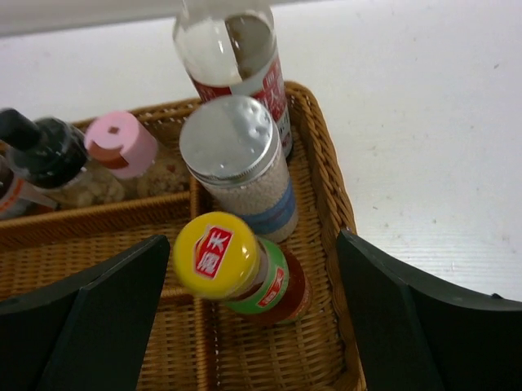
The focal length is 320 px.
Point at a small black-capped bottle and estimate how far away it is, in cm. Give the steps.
Pixel: (46, 155)
Edges: (37, 188), (79, 131)
Apparent size = √((79 - 37)² + (188 - 131)²) = 71 px
True size ≈ 5.9 cm
Distance = focal length × true size / apparent size = 320 × 5.9 / 71 = 26.6 cm
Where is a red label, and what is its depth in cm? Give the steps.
Pixel: (210, 248)
Edges: (200, 273), (219, 228)
Apparent size = √((219 - 200)² + (273 - 228)²) = 49 px
True size ≈ 1.8 cm
Distance = focal length × true size / apparent size = 320 × 1.8 / 49 = 11.8 cm
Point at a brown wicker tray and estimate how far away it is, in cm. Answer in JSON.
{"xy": [201, 348], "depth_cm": 23.6}
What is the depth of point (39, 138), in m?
0.250
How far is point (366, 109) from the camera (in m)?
0.367
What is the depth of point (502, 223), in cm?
29.8
